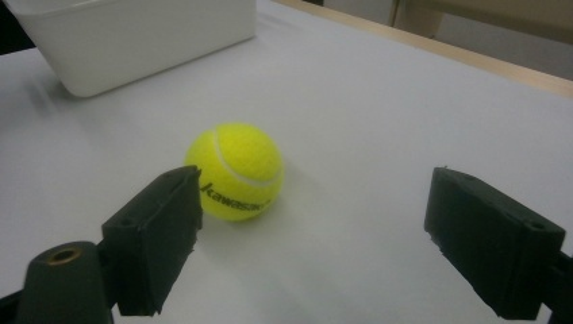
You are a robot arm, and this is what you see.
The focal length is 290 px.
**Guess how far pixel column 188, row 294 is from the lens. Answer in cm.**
17.9

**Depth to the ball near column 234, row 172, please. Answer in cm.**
17.0

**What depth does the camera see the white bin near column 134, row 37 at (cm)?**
32.8

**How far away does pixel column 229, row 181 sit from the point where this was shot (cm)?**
17.0

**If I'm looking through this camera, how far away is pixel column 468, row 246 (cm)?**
7.9

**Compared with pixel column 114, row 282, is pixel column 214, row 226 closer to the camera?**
Nope

